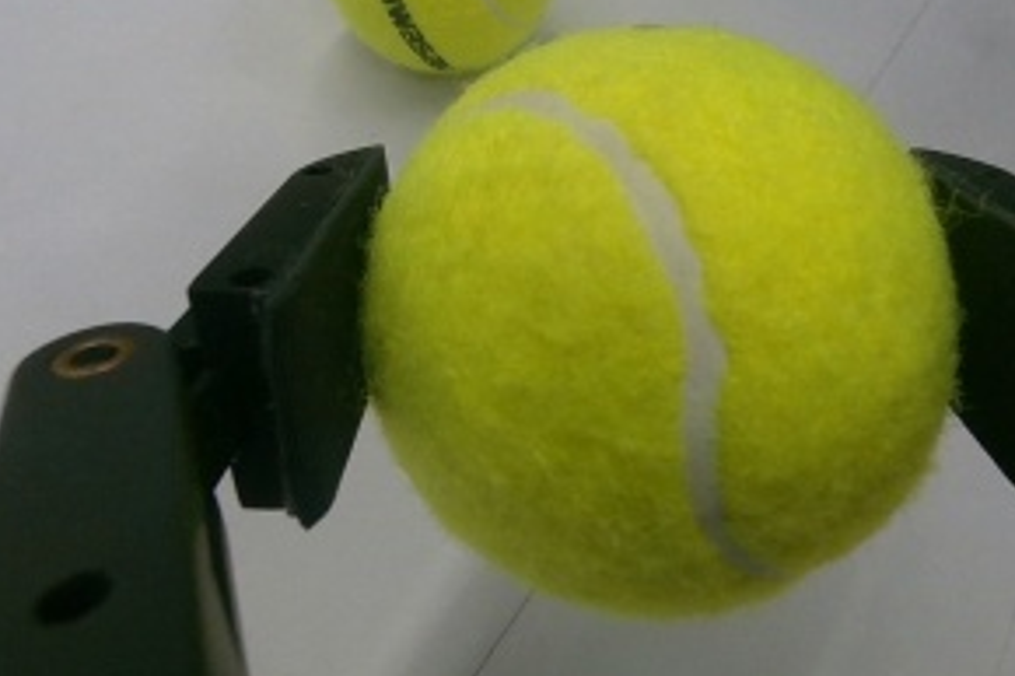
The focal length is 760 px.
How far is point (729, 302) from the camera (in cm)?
7.0
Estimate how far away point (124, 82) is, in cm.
21.7
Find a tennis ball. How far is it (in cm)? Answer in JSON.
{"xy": [659, 292], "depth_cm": 7.1}
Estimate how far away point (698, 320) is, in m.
0.070
